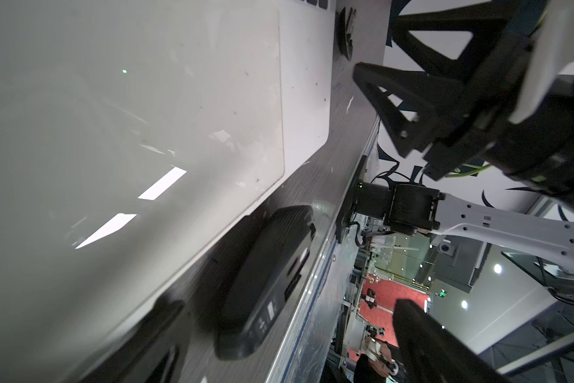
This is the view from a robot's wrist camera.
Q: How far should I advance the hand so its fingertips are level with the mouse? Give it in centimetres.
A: 2 cm
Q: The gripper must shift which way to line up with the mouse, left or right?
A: left
